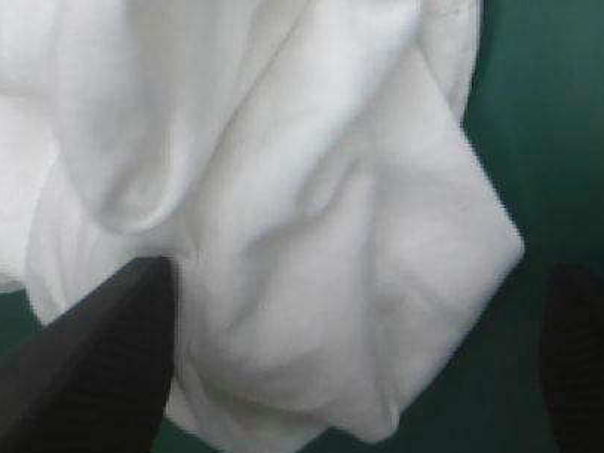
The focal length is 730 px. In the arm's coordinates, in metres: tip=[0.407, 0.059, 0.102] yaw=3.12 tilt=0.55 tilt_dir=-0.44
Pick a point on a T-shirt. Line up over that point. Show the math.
T-shirt: pixel (250, 95)
Where the gripper would land: (379, 297)
Error right in the picture ~ -0.020 m
Error up in the picture ~ 0.036 m
Picture right, in the arm's axes = (cos(yaw), sin(yaw)) = (cos(3.12), sin(3.12)) = (-1.000, 0.022)
Picture up, in the arm's axes = (-sin(yaw), cos(yaw)) = (-0.022, -1.000)
Move = error right * picture right + error up * picture up = -0.020 * (-1.000, 0.022) + 0.036 * (-0.022, -1.000) = (0.019, -0.036) m
Target = tip + move = (0.407, 0.059) + (0.019, -0.036) = (0.426, 0.023) m
Length of the move = sqrt(0.019**2 + (-0.036)**2) = 0.041 m
Lined up already (within 0.02 m)? 0.041 >= 0.02, so no
